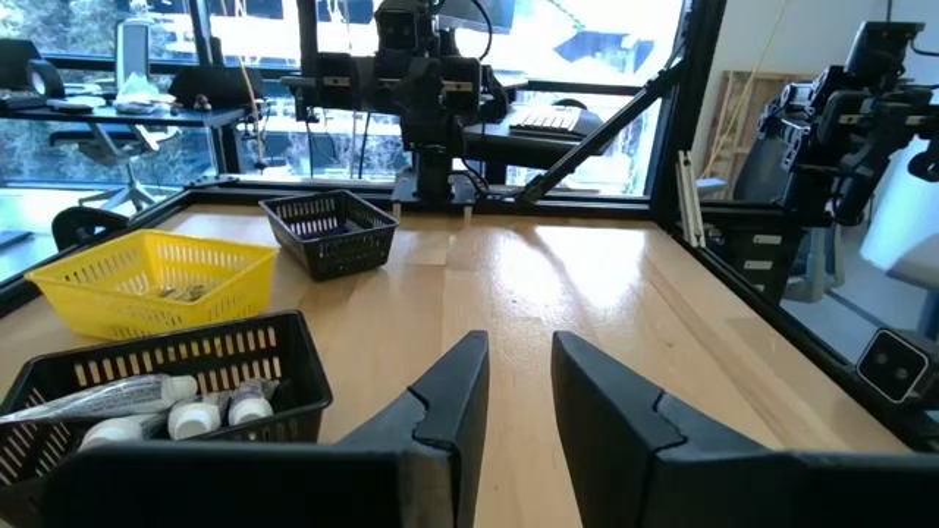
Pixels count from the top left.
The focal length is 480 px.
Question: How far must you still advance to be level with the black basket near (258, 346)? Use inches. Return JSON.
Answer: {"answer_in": 7.9}

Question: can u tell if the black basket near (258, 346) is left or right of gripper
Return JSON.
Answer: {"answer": "left"}

